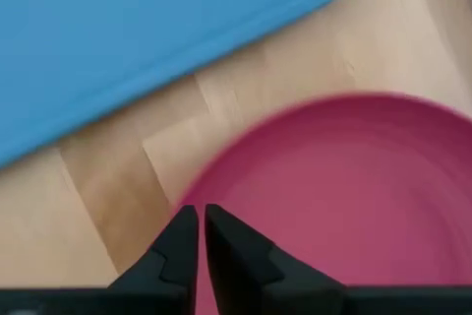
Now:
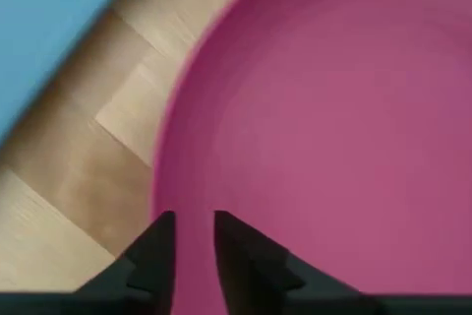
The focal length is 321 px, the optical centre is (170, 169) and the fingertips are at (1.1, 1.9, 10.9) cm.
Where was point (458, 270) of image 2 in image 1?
out of view
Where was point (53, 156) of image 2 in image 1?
[98, 154]
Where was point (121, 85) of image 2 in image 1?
[172, 125]
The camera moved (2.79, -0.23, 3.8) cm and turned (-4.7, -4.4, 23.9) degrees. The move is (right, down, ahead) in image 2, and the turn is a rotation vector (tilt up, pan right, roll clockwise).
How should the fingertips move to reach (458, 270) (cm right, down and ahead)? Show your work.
In image 1: out of view, so can't triangulate
Depth ≈ 18.2 cm
Right of the camera ≈ 16.6 cm
Down from the camera ≈ 5.8 cm
From the fingertips = (right, down, depth) − fingertips = (16.6, 5.8, 18.2) − (1.1, 1.9, 10.9) = (15.5, 3.9, 7.3) cm
Between the fingers? no
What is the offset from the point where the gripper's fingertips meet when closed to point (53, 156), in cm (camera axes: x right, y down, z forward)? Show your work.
In image 1: (98, 154)
Lens distortion: small
Without the rotation = (98, 154) rotated by (4.7, 4.4, -23.9) degrees = (117, 154)
Shift in x = 117 − 53 = 64 px
Pixels from centre = 117 − 170 = -53 px
Depth = (focal length × move right − pixels from centre × move ahead) / shift = (321 × 2.79 − (-53) × 3.8) / 64 = (895.59 − (-201.4)) / 64 = 1096.99 / 64 = 17.1 cm
Right of the camera = (x − centre x) × depth / focal length = (53 − 170) × 17.1 / 321 = -6.2 cm
Down from the camera = (y − centre y) × depth / focal length = (156 − 169) × 17.1 / 321 = -0.7 cm
From the fingertips = (right, down, depth) − fingertips = (-6.2, -0.7, 17.1) − (1.1, 1.9, 10.9) = (-7.3, -2.6, 6.2) cm
Between the fingers? no
